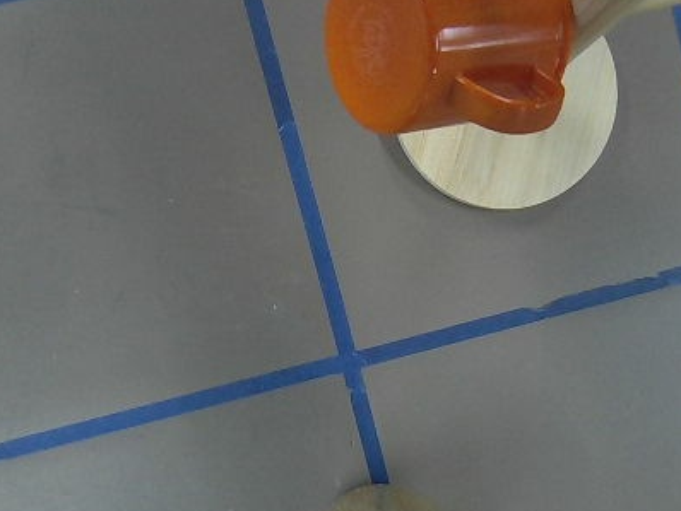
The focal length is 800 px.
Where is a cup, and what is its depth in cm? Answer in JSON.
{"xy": [447, 31], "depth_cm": 27.5}
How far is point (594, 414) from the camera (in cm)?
46.1
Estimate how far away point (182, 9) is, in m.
0.431
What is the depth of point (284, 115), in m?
0.439
